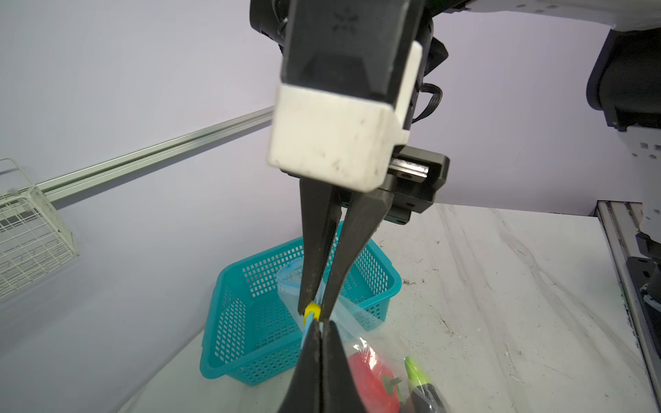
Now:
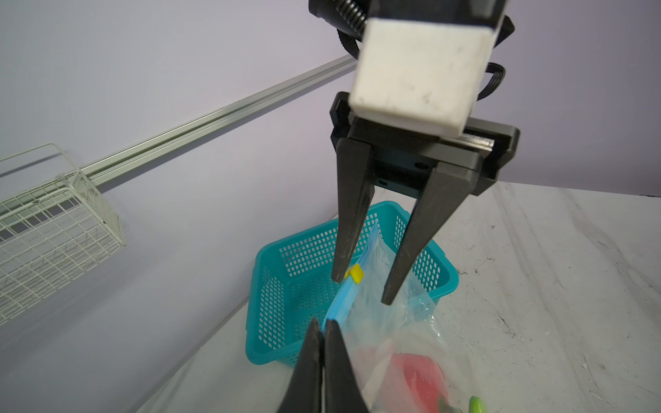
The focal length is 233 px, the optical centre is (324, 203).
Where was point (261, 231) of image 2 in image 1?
[225, 252]
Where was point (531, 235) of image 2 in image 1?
[468, 248]
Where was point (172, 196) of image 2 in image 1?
[132, 214]
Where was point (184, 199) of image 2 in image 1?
[145, 218]
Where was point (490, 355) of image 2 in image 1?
[432, 353]
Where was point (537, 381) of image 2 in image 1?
[470, 371]
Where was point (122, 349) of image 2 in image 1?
[60, 382]
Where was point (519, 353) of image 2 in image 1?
[456, 349]
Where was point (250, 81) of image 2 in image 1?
[218, 111]
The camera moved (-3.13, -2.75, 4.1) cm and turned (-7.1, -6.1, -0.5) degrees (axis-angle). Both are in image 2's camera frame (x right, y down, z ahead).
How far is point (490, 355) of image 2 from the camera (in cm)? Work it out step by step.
Match in image 1: (432, 353)
Lens distortion: small, but non-square pixels can throw off triangulation
Estimated depth: about 35.4 cm
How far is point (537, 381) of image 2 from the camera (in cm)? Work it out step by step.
Match in image 1: (470, 371)
Lens distortion: small, but non-square pixels can throw off triangulation
Estimated depth: about 31.5 cm
